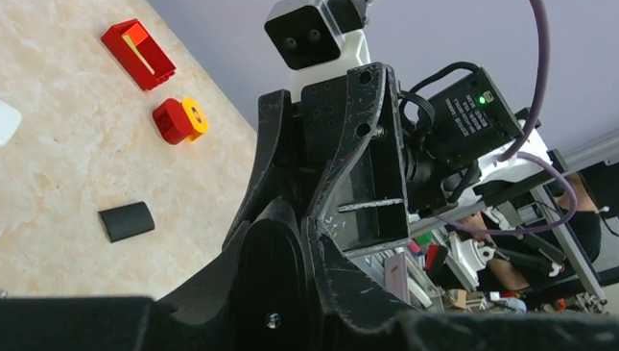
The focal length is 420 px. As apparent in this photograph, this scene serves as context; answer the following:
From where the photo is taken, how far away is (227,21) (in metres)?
0.792

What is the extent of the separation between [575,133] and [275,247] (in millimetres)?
880

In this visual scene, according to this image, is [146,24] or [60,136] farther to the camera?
[146,24]

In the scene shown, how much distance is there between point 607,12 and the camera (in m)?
0.698

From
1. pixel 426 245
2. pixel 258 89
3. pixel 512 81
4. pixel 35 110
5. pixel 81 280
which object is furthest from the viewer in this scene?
pixel 426 245

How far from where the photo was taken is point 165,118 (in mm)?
604

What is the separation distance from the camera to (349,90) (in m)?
0.233

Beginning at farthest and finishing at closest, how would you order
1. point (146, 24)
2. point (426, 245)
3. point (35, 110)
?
point (426, 245) → point (146, 24) → point (35, 110)

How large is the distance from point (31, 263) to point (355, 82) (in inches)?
13.89

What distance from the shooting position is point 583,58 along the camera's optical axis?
0.741m

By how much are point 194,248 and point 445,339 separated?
55.4 centimetres

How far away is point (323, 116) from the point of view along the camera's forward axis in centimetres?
25.7

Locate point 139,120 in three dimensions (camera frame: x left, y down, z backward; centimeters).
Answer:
(24.6, -7.9, -58.3)

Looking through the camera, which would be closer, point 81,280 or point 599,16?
point 81,280

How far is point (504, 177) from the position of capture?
506 mm

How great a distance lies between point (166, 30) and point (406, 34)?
0.437m

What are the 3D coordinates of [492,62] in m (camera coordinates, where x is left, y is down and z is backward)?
(-0.326, -0.201, -0.761)

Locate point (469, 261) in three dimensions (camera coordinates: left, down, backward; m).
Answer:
(-0.553, 0.297, -1.475)

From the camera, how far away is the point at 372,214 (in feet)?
0.768

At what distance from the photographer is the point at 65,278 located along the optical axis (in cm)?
39.9

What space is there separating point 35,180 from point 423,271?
1.006 meters

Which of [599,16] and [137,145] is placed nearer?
[137,145]

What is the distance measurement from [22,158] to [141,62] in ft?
0.803
